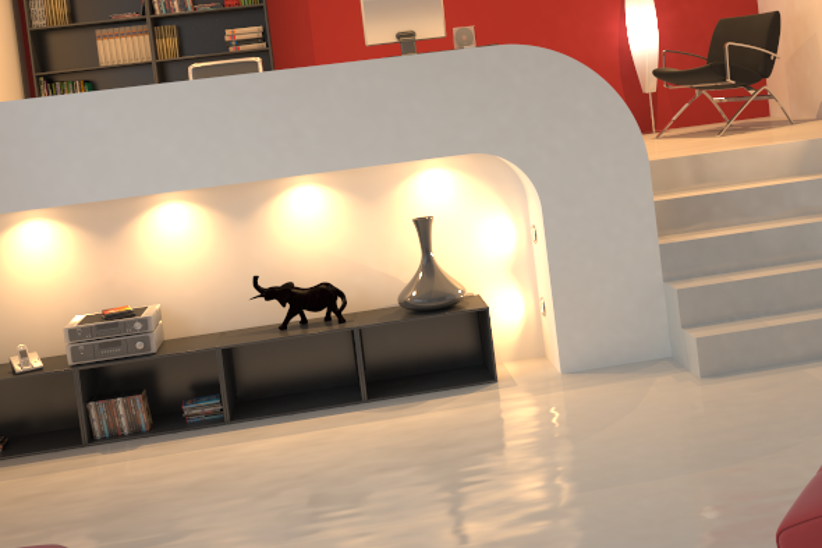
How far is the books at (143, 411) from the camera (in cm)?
627.2
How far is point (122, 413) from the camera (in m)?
6.242
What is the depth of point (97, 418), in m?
6.223
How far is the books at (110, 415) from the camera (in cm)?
624.9
